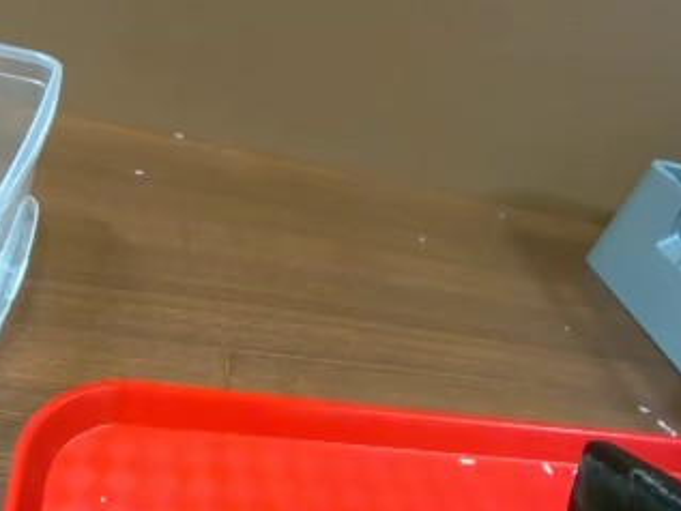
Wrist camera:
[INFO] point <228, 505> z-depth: 11.7 in
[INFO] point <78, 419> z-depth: 11.6 in
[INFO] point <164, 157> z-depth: 22.0 in
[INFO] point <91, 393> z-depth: 11.8 in
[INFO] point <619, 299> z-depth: 23.8 in
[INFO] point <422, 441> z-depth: 14.4 in
